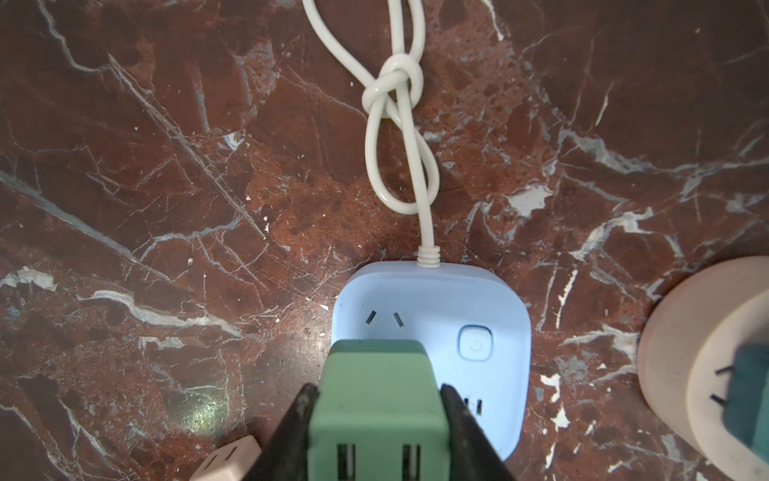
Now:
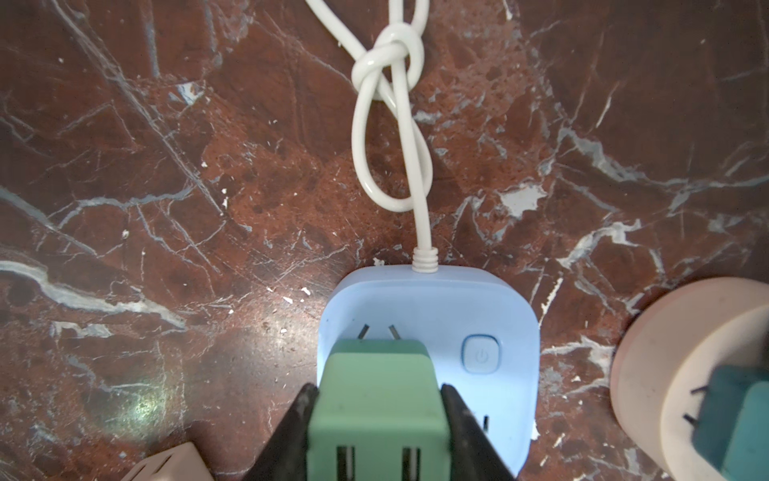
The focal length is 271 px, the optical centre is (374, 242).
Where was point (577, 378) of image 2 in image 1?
[602, 365]
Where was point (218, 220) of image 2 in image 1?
[262, 243]
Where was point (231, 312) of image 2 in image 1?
[277, 320]
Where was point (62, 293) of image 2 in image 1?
[145, 313]
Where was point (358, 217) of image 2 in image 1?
[379, 229]
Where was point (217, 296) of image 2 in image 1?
[265, 308]
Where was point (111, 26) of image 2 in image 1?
[171, 96]
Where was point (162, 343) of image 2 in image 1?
[223, 350]
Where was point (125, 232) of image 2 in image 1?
[190, 260]
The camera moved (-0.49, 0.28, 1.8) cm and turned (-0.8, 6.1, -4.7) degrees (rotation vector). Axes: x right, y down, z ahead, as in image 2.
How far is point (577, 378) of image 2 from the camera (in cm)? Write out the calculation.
Same point in image 1: (602, 365)
Lens distortion: small, but non-square pixels can throw off triangulation
Depth by eye ≈ 14.9 cm
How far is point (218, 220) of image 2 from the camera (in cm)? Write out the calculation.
Same point in image 1: (262, 243)
Lens distortion: small
With the camera's turn undone = (262, 243) rotated by (0.8, -6.1, 4.7) degrees = (227, 228)
Shift in x = 227 - 218 = 9 px, too small to triangulate
Depth by eye ≈ 14.4 cm
